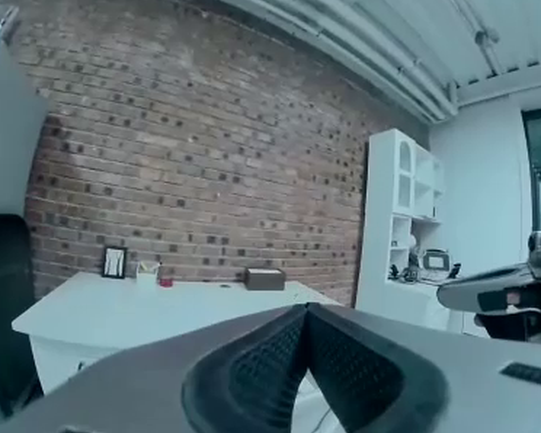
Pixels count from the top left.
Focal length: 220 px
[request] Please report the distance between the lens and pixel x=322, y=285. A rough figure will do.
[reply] Close to 1.51 m.
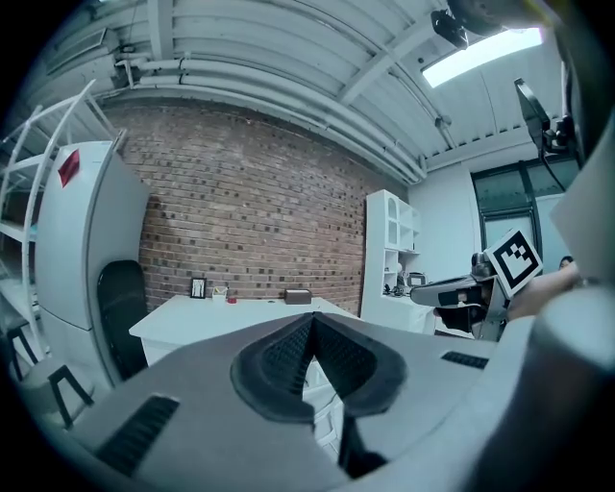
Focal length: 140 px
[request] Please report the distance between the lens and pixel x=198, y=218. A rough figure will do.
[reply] Close to 0.91 m.
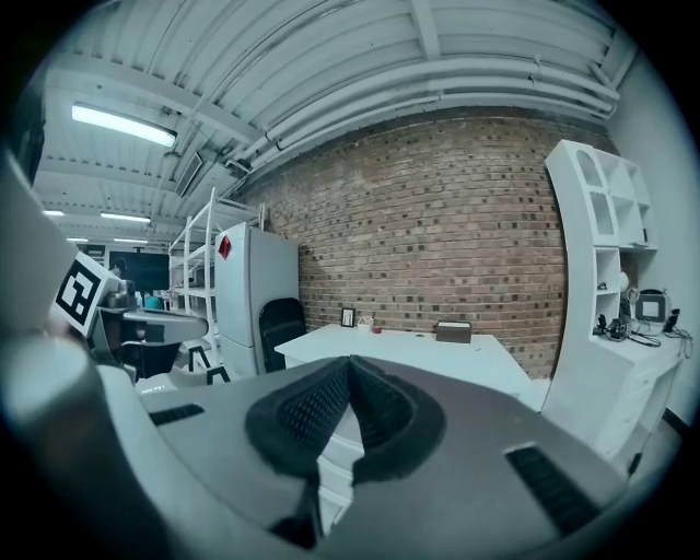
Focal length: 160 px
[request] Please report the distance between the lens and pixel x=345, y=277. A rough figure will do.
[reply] Close to 1.30 m.
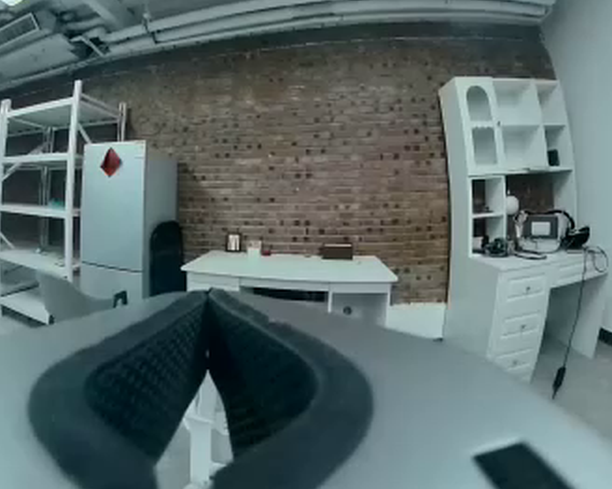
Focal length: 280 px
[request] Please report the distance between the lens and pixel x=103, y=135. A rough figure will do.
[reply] Close to 1.88 m.
